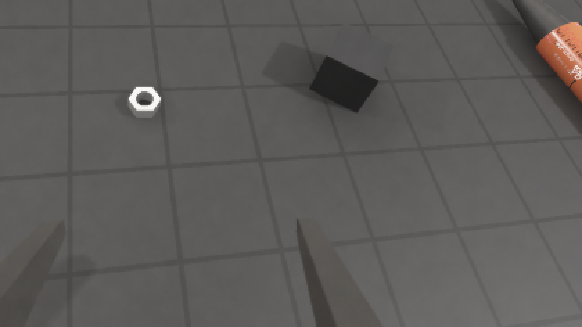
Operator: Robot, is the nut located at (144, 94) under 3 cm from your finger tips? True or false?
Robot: false
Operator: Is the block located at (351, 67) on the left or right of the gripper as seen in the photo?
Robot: right
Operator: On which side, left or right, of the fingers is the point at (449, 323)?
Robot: right
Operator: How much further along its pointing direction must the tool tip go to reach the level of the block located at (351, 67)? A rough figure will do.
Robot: about 8 cm
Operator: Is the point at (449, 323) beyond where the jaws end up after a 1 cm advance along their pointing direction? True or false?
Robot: true
